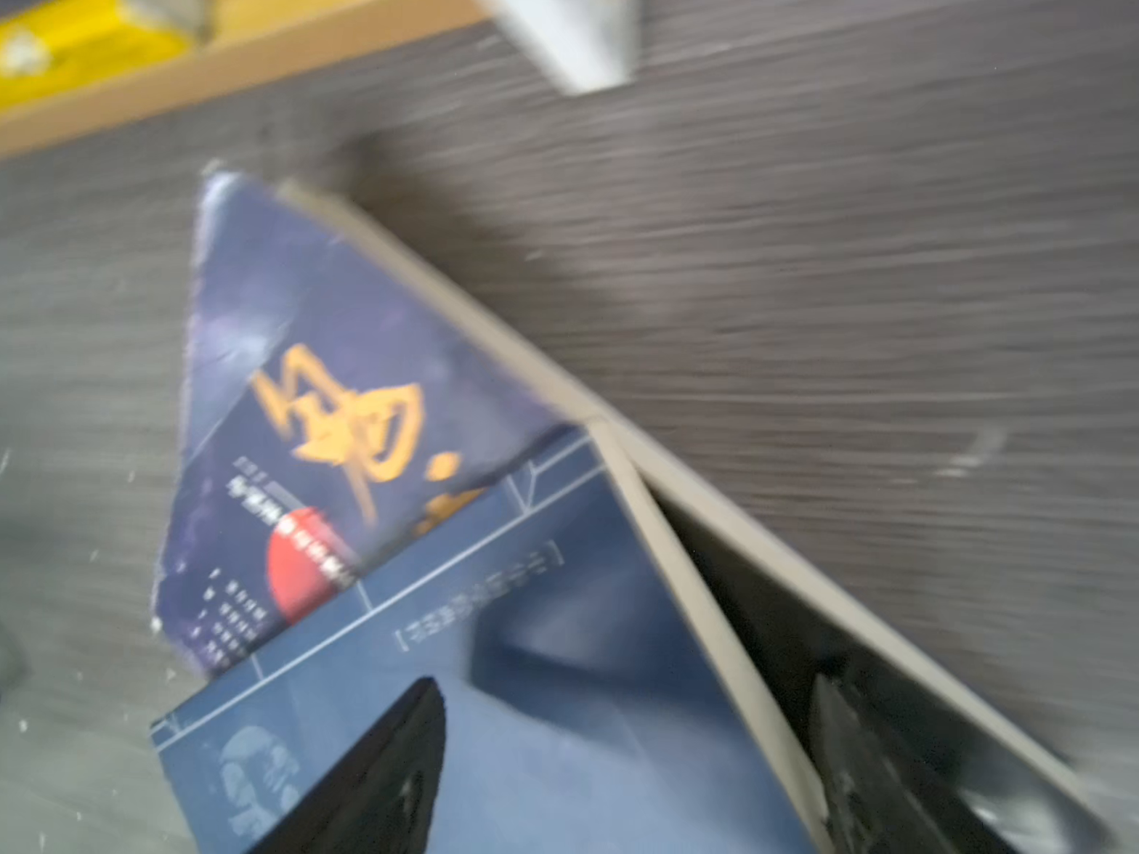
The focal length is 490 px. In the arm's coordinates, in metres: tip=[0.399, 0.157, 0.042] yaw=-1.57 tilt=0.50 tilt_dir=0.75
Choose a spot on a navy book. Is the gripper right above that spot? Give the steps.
Navy book: pixel (622, 740)
Going straight down, the gripper lands at: (623, 702)
Error right in the picture ≈ 0.000 m
Error up in the picture ≈ -0.007 m
Picture right, in the arm's axes = (cos(yaw), sin(yaw)) = (cos(-1.57), sin(-1.57)) = (0.001, -1.000)
Picture up, in the arm's axes = (-sin(yaw), cos(yaw)) = (1.000, 0.001)
Move = error right * picture right + error up * picture up = 0.000 * (0.001, -1.000) + (-0.007) * (1.000, 0.001) = (-0.007, 0.000) m
Goal = tip + move = (0.399, 0.157) + (-0.007, 0.000) = (0.392, 0.157) m
Length of the move = sqrt((-0.007)^2 + 0.000^2) = 0.007 m
Lined up (within 0.02 m)? 0.007 < 0.02, so yes
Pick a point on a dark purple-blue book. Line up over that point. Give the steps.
Dark purple-blue book: pixel (355, 420)
Going straight down, the gripper lands at: (623, 702)
Error right in the picture ≈ -0.067 m
Error up in the picture ≈ 0.049 m
Picture right, in the arm's axes = (cos(yaw), sin(yaw)) = (cos(-1.57), sin(-1.57)) = (0.001, -1.000)
Picture up, in the arm's axes = (-sin(yaw), cos(yaw)) = (1.000, 0.001)
Move = error right * picture right + error up * picture up = -0.067 * (0.001, -1.000) + 0.049 * (1.000, 0.001) = (0.049, 0.067) m
Goal = tip + move = (0.399, 0.157) + (0.049, 0.067) = (0.448, 0.224) m
Length of the move = sqrt(0.049^2 + 0.067^2) = 0.083 m
Lined up before moving (within 0.02 m)? 0.083 >= 0.02, so no
